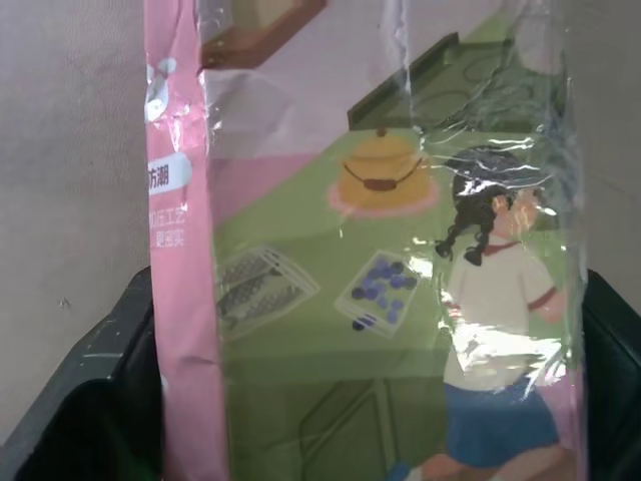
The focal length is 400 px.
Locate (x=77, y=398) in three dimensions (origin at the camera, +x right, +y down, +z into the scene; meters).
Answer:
(-0.035, 0.022, 0.055)

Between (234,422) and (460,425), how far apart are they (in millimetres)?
34

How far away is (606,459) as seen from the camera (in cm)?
6.2

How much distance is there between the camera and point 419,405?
0.061 m

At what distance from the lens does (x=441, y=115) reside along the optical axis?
0.206ft

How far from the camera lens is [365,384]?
2.38 inches

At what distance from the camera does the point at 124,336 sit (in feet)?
0.205

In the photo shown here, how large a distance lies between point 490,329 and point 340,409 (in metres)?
0.026

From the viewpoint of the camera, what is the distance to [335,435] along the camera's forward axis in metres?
0.060

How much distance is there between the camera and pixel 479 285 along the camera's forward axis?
0.062 metres

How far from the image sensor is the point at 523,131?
63mm

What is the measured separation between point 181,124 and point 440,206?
42 mm

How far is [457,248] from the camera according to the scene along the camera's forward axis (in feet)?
0.202

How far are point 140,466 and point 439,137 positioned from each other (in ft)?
0.232

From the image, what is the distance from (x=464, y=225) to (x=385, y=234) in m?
0.013

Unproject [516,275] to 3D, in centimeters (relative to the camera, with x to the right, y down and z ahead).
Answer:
(3.1, 0.5, 6.2)

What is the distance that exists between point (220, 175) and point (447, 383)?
0.047m

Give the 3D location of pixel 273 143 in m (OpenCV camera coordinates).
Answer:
(-0.007, -0.015, 0.059)
